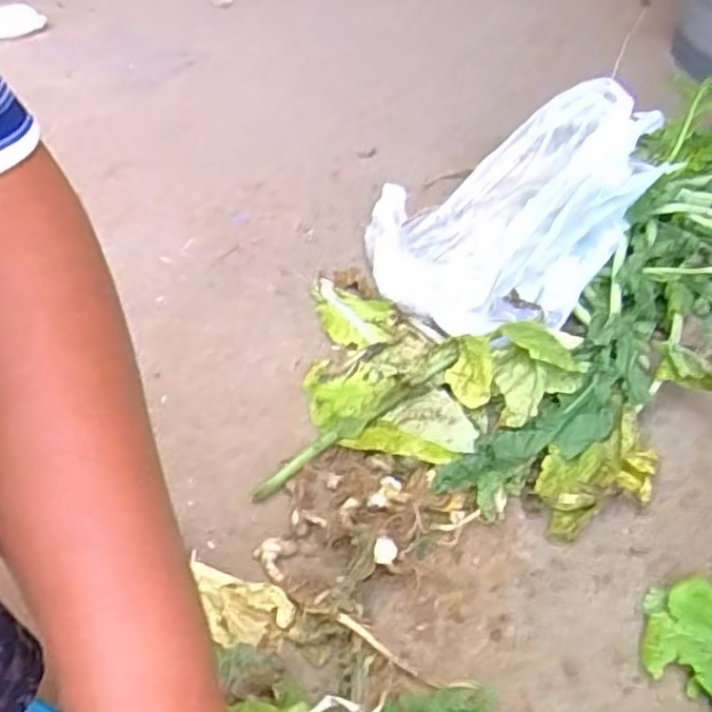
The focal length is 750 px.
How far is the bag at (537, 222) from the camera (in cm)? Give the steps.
Edge pixels: (370, 269), (663, 116)
Real span ≈ 26.8 cm
Span in pixels = √((663 - 370)² + (269 - 116)²) = 331 px
Depth = focal length × real span / span in pixels = 750 × 26.8 / 331 = 60.7 cm
